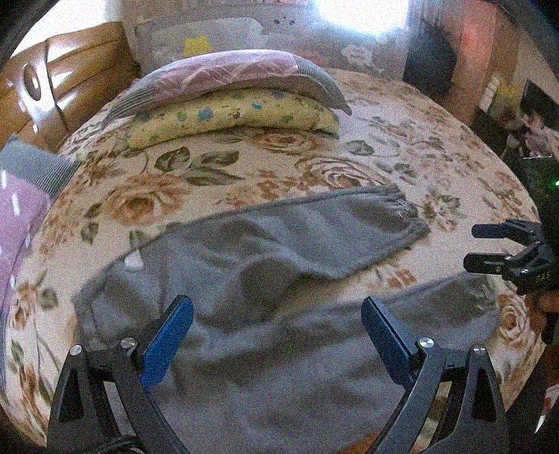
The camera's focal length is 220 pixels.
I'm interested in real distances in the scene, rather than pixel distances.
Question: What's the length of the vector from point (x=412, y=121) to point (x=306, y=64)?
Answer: 477 millimeters.

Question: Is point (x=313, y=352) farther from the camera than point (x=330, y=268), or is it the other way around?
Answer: Point (x=330, y=268).

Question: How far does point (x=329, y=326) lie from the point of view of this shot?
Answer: 195 millimeters.

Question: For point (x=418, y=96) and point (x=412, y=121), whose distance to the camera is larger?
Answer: Point (x=418, y=96).

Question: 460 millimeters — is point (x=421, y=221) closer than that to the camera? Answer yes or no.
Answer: Yes.

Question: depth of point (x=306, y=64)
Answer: 383 millimeters.

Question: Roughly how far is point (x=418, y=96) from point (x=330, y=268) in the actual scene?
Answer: 1355 millimeters.

